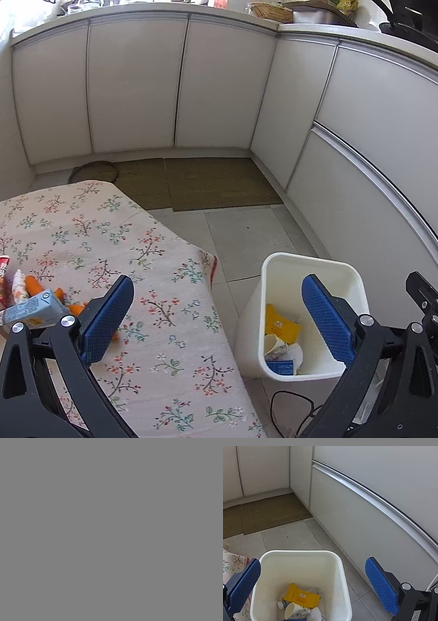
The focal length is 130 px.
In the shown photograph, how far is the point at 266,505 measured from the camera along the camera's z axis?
911 millimetres

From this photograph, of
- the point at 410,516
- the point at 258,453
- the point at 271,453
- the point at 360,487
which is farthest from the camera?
the point at 271,453

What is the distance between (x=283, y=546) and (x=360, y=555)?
16.08 inches

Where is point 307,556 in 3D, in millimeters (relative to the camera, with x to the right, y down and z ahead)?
(-63, 65, 358)

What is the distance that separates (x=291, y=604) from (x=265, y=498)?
0.903 metres

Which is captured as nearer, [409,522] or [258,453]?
[409,522]

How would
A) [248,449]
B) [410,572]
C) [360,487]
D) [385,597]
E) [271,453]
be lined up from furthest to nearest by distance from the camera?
[271,453], [248,449], [360,487], [410,572], [385,597]

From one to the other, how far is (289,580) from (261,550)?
0.312 meters

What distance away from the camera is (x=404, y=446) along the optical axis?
0.225 m

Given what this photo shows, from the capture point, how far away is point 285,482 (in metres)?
0.959

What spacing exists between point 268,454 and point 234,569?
81.3 centimetres

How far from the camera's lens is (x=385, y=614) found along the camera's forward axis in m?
0.475

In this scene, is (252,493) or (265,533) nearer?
(265,533)

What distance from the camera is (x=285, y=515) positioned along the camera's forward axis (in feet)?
2.815

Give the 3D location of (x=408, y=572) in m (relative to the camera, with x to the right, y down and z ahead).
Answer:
(0.233, 0.117, 0.322)

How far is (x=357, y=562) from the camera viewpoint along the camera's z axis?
538 mm

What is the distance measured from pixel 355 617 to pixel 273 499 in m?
1.018

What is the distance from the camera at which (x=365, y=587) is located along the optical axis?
569mm

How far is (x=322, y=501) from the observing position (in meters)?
0.631

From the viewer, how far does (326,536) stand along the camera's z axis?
0.785 metres

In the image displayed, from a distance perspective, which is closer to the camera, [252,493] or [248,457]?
[248,457]

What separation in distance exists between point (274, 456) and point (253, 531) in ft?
1.844

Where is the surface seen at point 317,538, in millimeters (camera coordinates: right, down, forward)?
(-74, 27, 760)
